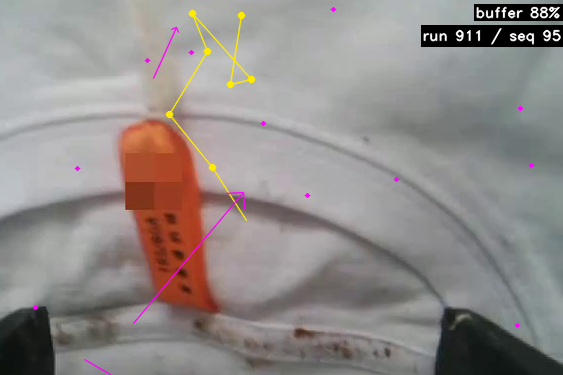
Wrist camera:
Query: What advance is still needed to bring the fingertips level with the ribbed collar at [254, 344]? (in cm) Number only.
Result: 1.1
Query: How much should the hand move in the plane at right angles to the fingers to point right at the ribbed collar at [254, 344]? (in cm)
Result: right by 0.1 and down by 0.8
